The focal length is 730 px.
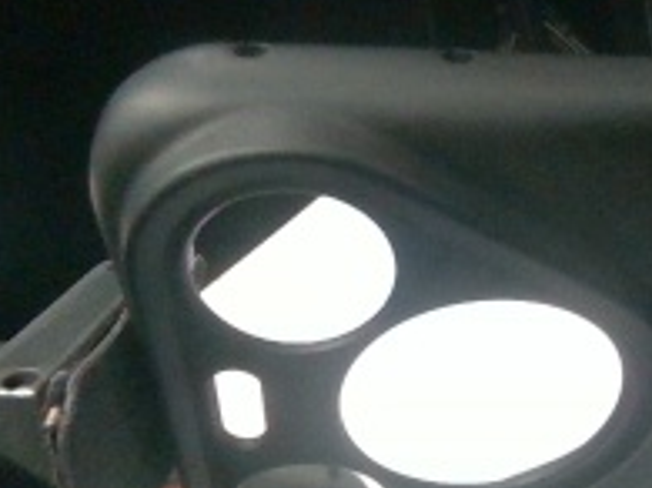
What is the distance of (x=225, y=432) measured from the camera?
82 millimetres

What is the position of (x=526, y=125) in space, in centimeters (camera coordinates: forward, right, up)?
(6.0, 1.7, 1.0)

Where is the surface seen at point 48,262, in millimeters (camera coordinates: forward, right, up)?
(1041, -374, -25)

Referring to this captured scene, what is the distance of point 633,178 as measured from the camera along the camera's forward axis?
6.1 centimetres

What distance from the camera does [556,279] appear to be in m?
0.07

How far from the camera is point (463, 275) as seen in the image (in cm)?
6.7

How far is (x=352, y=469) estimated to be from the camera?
0.276ft

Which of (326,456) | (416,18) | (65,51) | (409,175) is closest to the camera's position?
(409,175)

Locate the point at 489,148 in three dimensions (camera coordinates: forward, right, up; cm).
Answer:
(6.1, 1.4, 0.8)

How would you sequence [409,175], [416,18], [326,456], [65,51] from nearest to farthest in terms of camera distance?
[409,175] → [326,456] → [65,51] → [416,18]

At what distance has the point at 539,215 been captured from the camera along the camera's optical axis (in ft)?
0.20

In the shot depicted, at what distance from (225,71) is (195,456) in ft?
0.14

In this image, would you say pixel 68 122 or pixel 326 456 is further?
pixel 68 122

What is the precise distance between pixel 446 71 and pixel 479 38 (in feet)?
5.24

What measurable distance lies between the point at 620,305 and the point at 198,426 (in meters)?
0.05

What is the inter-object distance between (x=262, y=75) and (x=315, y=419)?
0.04m

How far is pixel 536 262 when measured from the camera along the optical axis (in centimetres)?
6.4

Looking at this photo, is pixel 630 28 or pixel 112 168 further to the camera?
pixel 630 28

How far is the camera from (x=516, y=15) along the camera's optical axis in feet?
4.97

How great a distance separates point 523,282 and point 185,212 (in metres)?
0.03

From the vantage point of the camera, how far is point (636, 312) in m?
0.07

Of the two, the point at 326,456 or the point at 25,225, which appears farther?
the point at 25,225
